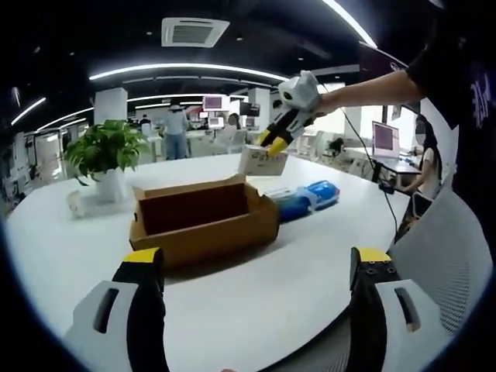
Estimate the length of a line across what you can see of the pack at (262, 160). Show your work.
Physical size ≈ 6.4 cm
Edge pixels: (259, 176), (265, 149)
Size in the image = √((265 − 259)² + (176 − 149)²) = 28 px
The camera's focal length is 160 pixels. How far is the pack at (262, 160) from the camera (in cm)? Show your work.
Depth = focal length × physical size ÷ size in the image = 160 × 6.4 ÷ 28 = 36.6 cm
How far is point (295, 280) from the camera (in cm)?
24.3
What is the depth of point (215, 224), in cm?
26.0
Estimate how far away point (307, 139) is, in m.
4.664
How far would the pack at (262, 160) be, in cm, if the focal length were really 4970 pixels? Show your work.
Depth = focal length × physical size ÷ size in the image = 4970 × 6.4 ÷ 28 = 1136.0 cm
